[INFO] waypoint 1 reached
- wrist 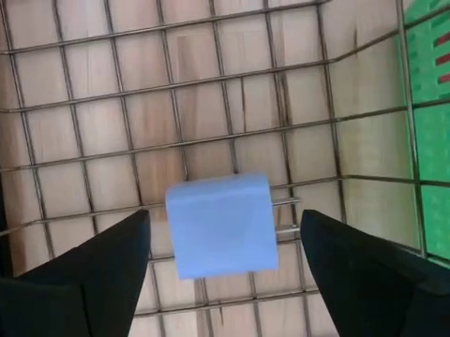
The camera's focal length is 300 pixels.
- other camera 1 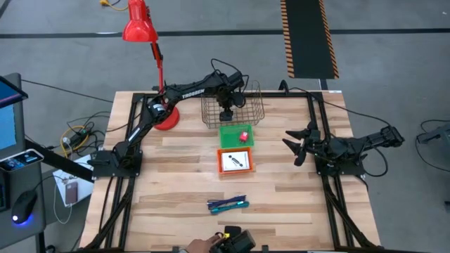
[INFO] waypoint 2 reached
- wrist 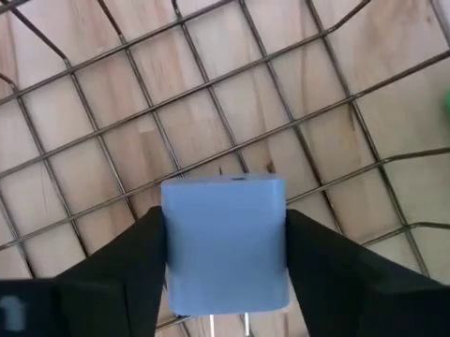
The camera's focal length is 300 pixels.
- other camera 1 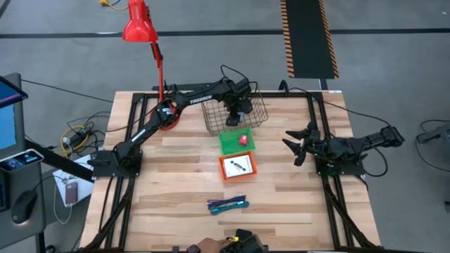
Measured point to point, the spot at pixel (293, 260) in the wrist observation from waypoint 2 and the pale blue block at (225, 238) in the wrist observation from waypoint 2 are 2.4 cm apart.
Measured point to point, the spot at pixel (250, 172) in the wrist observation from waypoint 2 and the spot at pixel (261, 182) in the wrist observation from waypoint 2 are 3.2 cm apart.
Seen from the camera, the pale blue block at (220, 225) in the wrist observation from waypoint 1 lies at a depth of 12.8 cm.
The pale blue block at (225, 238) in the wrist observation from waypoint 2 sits 9.5 cm from the camera.
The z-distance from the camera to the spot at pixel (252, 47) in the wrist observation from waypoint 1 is 15.1 cm.
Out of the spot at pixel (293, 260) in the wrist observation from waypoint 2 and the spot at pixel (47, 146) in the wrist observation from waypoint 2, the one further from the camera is the spot at pixel (47, 146) in the wrist observation from waypoint 2.
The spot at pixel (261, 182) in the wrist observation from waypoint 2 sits 9.4 cm from the camera.
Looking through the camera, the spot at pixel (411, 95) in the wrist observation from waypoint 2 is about 13.4 cm away.
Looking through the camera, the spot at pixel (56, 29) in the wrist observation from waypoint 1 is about 14.2 cm away.
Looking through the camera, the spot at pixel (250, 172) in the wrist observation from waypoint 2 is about 12.6 cm away.
